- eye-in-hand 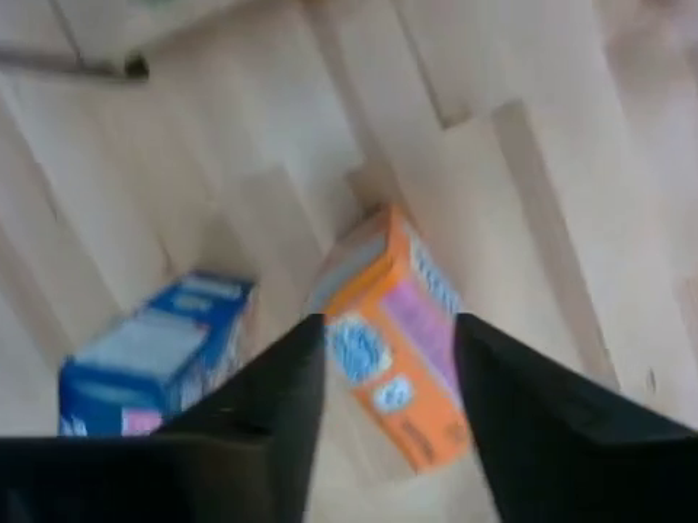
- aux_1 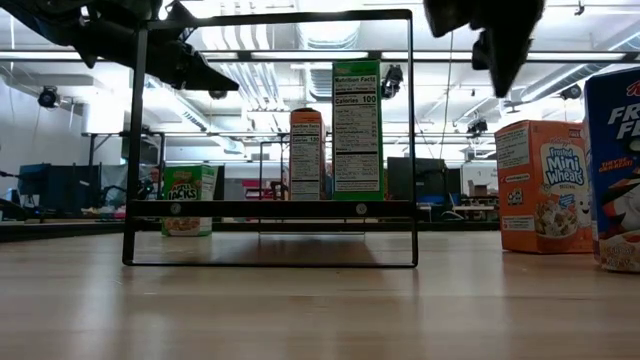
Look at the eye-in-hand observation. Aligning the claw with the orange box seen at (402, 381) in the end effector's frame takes 0.4 centimetres right and 3.6 centimetres down.
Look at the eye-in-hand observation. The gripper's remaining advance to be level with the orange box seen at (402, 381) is 3.5 centimetres.
